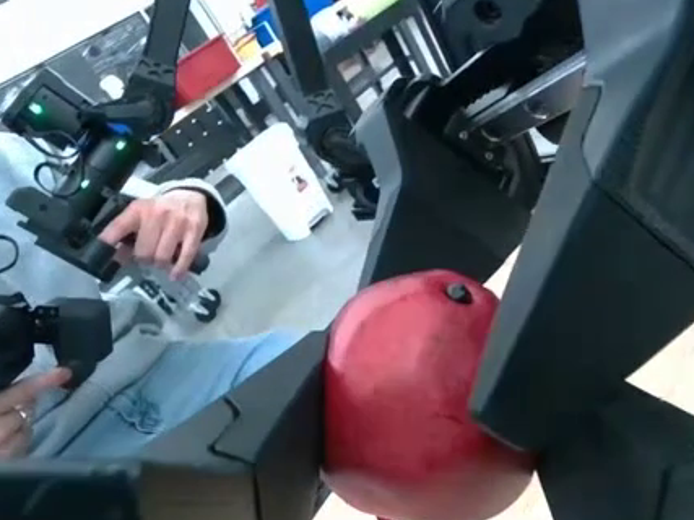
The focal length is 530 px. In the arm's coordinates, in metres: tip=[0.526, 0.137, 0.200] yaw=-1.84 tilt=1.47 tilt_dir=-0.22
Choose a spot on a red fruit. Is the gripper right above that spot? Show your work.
Red fruit: at (418, 470)
Where the gripper would land: (425, 353)
Error right in the picture: about -0.004 m
Error up in the picture: about -0.030 m
Picture right, in the arm's axes = (cos(yaw), sin(yaw)) = (cos(-1.84), sin(-1.84)) = (-0.266, -0.964)
Picture up, in the arm's axes = (-sin(yaw), cos(yaw)) = (0.964, -0.266)
Move = error right * picture right + error up * picture up = -0.004 * (-0.266, -0.964) + (-0.030) * (0.964, -0.266) = (-0.028, 0.012) m
Goal = tip + move = (0.526, 0.137) + (-0.028, 0.012) = (0.498, 0.149) m
Length of the move = sqrt((-0.028)^2 + 0.012^2) = 0.030 m
Lined up (within 0.02 m)? 0.030 >= 0.02, so no
